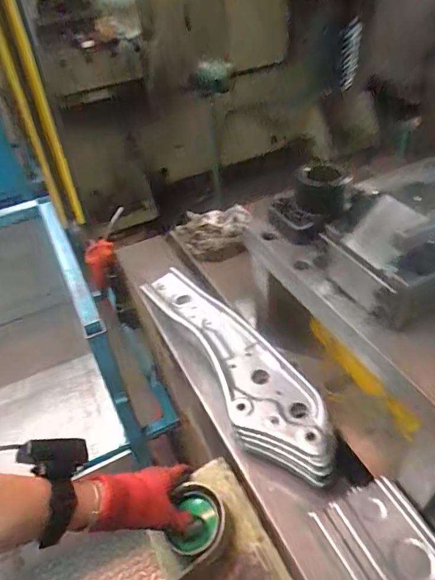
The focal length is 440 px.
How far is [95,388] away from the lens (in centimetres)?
123.8

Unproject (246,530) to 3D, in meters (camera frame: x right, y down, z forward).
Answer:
(0.036, 0.299, 0.543)

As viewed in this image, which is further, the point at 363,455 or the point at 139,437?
the point at 139,437

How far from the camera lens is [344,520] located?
19.10 inches

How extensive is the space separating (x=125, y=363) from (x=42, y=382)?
24.4 centimetres

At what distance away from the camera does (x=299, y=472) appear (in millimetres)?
555

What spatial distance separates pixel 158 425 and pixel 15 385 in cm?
47.2

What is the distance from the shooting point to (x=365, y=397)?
0.596 m

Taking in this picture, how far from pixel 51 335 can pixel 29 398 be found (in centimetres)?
21.9

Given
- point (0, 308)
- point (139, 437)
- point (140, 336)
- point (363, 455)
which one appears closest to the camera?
point (363, 455)

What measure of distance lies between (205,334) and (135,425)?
0.499 meters

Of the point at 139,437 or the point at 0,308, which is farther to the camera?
the point at 0,308

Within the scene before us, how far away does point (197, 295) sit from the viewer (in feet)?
2.550

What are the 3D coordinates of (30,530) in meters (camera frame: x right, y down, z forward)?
(-0.174, 0.223, 0.407)

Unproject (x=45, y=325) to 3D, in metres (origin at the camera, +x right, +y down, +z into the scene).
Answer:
(-0.555, 0.116, 1.414)

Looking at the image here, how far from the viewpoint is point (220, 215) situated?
38.64 inches

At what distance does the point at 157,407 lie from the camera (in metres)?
1.329

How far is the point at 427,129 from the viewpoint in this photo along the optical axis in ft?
3.109

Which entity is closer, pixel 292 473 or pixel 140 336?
pixel 292 473

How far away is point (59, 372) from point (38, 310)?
0.250 meters

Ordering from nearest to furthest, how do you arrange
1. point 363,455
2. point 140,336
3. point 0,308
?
point 363,455
point 140,336
point 0,308

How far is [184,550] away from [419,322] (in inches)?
15.29

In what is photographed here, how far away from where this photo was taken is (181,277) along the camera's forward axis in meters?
0.809
